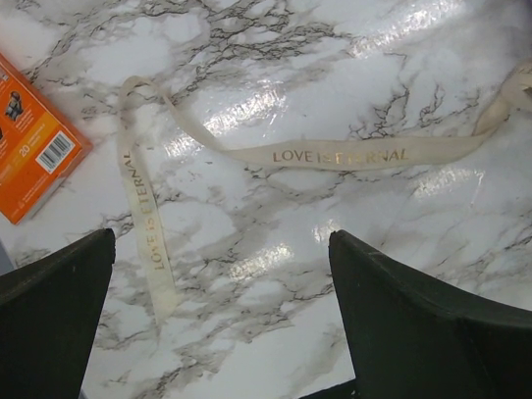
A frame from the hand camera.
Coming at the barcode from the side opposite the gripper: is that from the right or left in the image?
left
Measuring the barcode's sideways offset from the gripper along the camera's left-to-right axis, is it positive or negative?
negative
